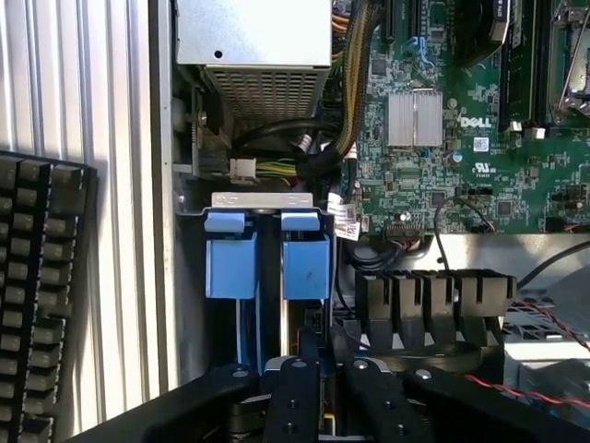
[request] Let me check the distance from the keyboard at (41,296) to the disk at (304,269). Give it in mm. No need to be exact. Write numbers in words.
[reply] Two hundred thirty-seven millimetres
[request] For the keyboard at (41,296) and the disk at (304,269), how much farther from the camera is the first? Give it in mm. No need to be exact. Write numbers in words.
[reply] One hundred seventeen millimetres
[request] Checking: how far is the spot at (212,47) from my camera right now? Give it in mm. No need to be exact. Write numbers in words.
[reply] One hundred forty-five millimetres
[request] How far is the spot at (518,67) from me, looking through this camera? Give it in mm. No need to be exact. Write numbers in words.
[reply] Two hundred eighty-two millimetres
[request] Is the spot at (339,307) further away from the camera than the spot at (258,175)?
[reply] Yes
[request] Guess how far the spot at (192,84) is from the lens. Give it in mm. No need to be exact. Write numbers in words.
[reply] One hundred sixty-six millimetres
